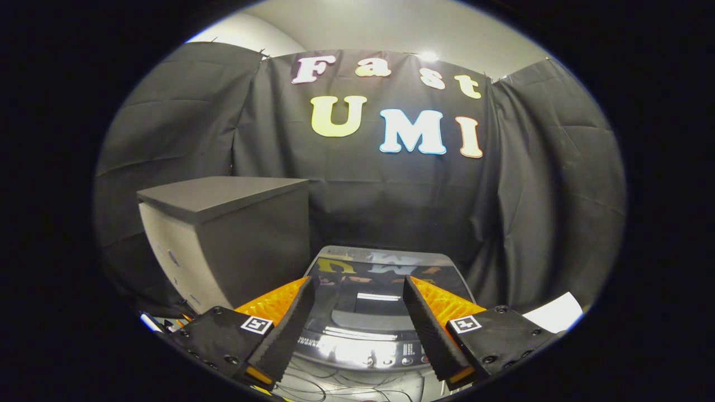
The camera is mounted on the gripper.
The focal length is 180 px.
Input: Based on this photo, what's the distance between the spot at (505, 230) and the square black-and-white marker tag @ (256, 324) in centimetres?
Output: 101.2 centimeters.
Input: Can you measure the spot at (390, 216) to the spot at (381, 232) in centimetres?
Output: 10.9 centimeters.
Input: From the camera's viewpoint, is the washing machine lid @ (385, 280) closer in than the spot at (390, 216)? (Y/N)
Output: Y.
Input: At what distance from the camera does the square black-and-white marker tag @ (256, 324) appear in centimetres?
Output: 6.1 centimeters.
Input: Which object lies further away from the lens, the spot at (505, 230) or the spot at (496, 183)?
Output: The spot at (496, 183).
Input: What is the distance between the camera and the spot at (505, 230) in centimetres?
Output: 71.2 centimeters.
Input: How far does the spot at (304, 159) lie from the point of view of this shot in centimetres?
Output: 92.7 centimeters.
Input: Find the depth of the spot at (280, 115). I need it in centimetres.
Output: 84.8 centimeters.
